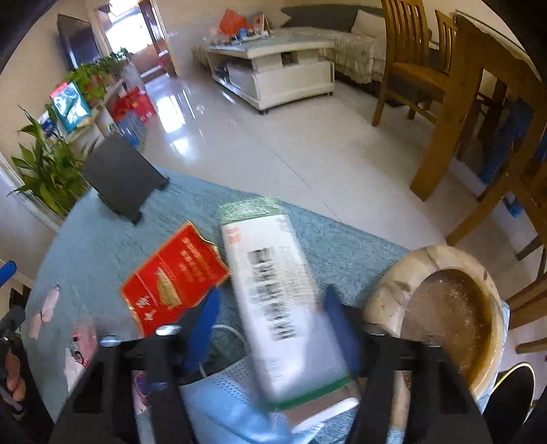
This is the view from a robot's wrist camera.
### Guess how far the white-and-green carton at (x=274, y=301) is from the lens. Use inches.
4.5 inches

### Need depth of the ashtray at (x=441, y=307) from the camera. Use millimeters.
111 millimeters

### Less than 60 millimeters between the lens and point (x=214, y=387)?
no

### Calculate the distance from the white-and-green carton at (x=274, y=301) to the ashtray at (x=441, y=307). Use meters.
0.128 meters

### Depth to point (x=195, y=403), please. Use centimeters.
8.5 centimeters

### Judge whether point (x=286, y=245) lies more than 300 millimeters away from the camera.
no

